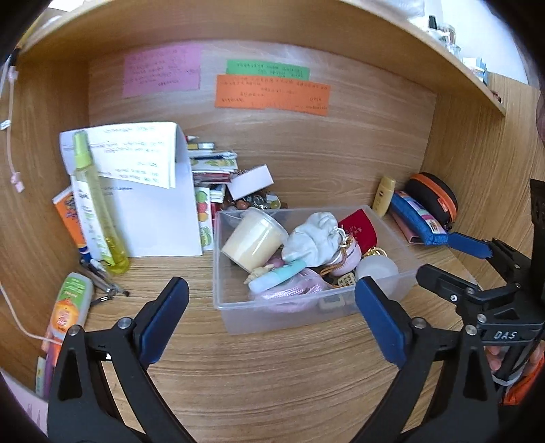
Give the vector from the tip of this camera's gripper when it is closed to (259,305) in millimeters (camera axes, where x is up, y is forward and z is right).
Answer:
(-42, 48, -12)

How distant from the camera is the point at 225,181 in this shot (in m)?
0.294

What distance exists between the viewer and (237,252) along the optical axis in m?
0.236

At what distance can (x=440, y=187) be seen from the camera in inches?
14.13

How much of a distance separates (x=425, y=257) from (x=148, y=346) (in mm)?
477

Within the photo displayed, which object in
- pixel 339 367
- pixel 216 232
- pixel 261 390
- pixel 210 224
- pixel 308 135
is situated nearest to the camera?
pixel 261 390

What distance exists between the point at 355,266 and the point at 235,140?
0.293 metres

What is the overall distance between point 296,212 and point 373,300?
0.242 m

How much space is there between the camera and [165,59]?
24.1cm

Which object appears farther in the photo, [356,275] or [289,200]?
[289,200]

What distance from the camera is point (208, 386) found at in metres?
0.159

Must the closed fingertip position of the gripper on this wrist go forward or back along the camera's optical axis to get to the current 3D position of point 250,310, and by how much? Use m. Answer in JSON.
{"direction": "forward", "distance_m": 0.055}

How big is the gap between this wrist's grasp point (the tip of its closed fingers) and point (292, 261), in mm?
111

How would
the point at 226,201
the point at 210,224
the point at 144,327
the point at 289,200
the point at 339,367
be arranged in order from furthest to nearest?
the point at 289,200 > the point at 226,201 > the point at 210,224 > the point at 339,367 > the point at 144,327

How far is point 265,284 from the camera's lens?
0.207 meters

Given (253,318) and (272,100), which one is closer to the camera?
(253,318)

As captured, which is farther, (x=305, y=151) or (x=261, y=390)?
(x=305, y=151)

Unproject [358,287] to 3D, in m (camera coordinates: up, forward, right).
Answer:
(-0.037, 0.106, 0.048)

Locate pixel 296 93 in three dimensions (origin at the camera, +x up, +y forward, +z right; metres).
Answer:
(0.230, 0.329, 0.044)

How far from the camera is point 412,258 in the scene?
236 mm

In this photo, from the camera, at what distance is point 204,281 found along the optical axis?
0.280 m

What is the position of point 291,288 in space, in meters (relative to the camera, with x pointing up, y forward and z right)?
(-0.069, 0.206, 0.019)

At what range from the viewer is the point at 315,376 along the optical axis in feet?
0.583

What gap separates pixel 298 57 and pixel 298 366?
46.0 centimetres

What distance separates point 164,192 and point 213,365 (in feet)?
0.734

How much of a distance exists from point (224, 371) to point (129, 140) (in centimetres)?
26.8

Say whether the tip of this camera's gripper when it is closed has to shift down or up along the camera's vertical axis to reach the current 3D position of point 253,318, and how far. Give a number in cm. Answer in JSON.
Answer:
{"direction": "down", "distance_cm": 6.6}
